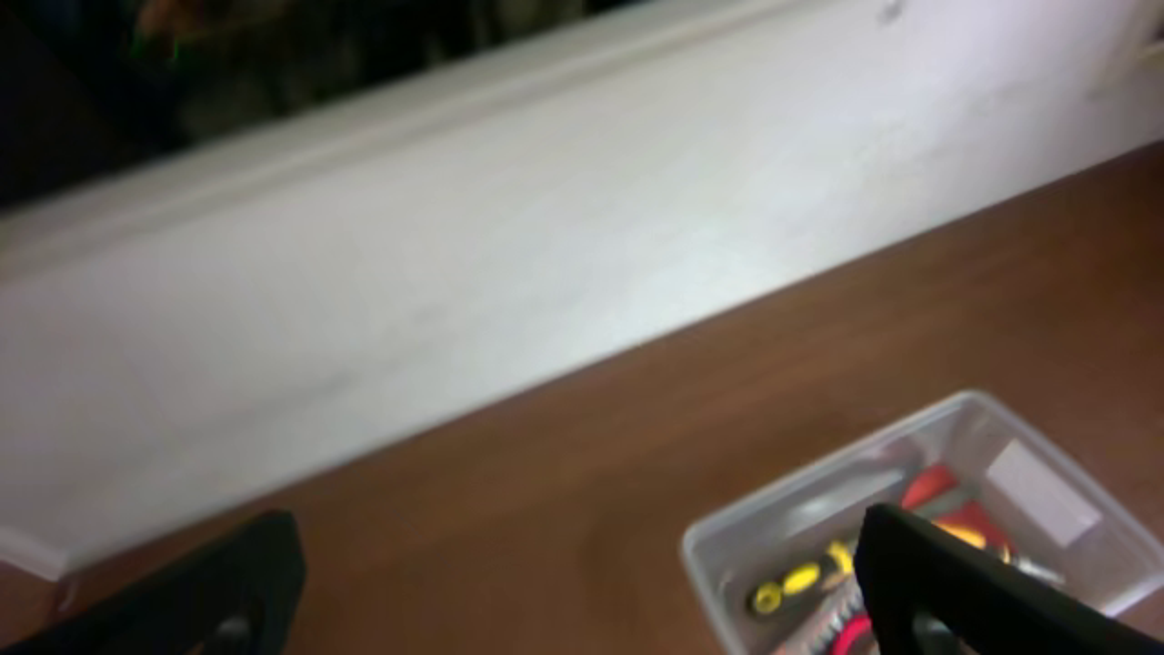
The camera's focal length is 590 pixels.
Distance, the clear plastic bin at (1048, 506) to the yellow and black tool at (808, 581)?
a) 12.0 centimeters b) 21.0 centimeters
b

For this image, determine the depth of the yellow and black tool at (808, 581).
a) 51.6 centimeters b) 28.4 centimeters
a

